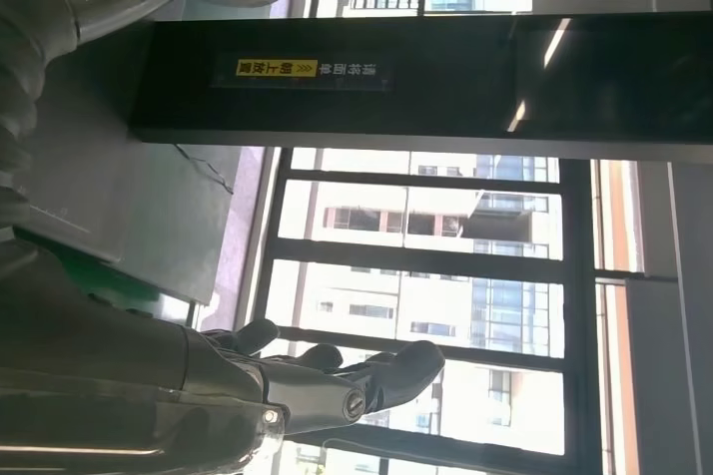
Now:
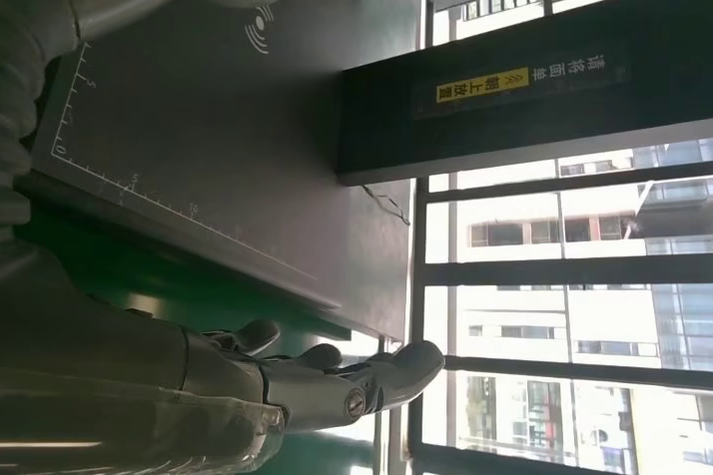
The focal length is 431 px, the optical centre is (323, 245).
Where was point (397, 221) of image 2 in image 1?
[218, 188]
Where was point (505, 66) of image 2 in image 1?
[299, 55]
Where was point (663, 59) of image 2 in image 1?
[416, 76]
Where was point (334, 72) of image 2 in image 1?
[142, 23]
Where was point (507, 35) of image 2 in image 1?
[303, 27]
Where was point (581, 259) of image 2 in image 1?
[418, 250]
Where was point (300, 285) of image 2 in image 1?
[63, 235]
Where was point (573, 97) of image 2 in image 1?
[347, 94]
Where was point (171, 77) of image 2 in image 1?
out of view
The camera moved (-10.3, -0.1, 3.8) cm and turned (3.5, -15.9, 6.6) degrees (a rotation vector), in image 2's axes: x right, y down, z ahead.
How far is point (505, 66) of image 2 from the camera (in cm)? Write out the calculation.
Match in image 1: (299, 55)
Lens distortion: small
With the camera's turn undone = (299, 55) rotated by (-3.5, 15.9, -6.6) degrees = (399, 80)
Shift in x = 399 - 505 = -106 px
Pixels from centre = 399 - 323 = 76 px
Depth = (focal length * move right - pixels from centre * move ahead) / shift = (431 * (-10.3) - 76 * 3.8) / (-106) = (-4439.3 - 288.8) / (-106) = -4728.1 / (-106) = 44.6 cm
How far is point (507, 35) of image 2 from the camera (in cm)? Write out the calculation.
Match in image 1: (303, 27)
Lens distortion: small
With the camera's turn undone = (303, 27) rotated by (-3.5, 15.9, -6.6) degrees = (399, 52)
Shift in x = 399 - 507 = -108 px
Pixels from centre = 399 - 323 = 76 px
Depth = (focal length * move right - pixels from centre * move ahead) / shift = (431 * (-10.3) - 76 * 3.8) / (-108) = (-4439.3 - 288.8) / (-108) = -4728.1 / (-108) = 43.8 cm
